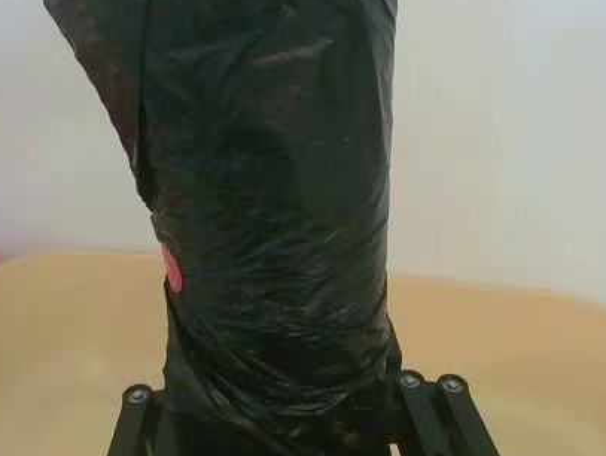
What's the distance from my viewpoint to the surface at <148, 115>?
8.2cm
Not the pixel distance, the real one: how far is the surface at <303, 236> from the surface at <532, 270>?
25.1cm
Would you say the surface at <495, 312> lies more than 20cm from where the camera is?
yep
